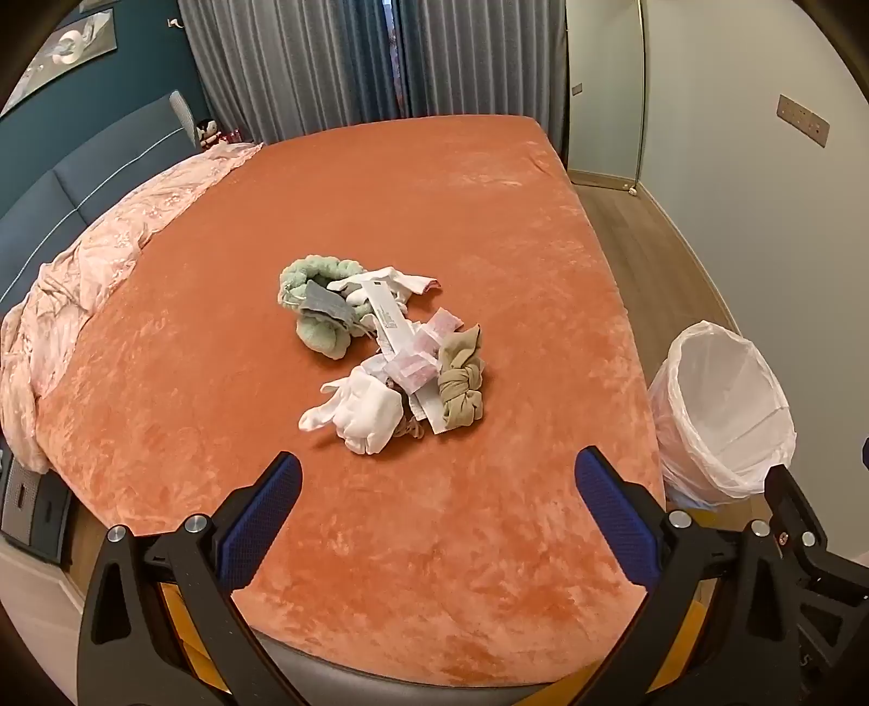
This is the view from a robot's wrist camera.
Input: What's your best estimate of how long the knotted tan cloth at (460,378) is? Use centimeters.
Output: 10.0 cm
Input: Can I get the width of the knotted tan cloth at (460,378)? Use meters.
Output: 0.048 m
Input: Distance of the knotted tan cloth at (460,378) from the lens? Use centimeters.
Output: 35.0 cm
